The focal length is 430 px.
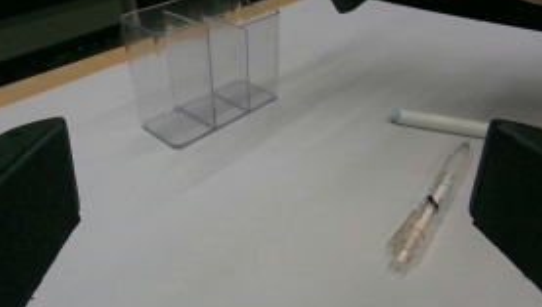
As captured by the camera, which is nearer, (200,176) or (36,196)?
(36,196)

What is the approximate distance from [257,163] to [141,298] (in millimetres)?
143

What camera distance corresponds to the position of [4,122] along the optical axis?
40.2 cm

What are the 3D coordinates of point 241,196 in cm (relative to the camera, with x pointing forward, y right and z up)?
(31.0, -2.2, -3.1)

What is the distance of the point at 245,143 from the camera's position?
365 mm

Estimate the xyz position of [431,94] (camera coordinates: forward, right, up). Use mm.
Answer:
(428, 156, 58)

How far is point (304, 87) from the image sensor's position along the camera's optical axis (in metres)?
0.449

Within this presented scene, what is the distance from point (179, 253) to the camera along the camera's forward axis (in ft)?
0.870

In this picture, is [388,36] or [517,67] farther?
[388,36]

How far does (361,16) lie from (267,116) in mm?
313

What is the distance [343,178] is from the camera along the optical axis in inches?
12.74

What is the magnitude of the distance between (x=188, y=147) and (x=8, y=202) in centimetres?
29.8

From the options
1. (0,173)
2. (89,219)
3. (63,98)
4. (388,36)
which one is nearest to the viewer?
(0,173)

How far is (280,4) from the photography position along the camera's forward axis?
72.9 centimetres

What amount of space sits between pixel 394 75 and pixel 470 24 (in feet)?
0.669

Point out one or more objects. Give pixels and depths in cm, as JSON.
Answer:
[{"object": "organiser", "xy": [206, 61], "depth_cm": 34.3}, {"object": "pen", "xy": [425, 208], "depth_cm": 29.5}, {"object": "stick", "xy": [454, 124], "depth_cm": 36.5}]

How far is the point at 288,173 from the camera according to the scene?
331mm

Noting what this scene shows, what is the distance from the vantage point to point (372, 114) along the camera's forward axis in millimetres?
401
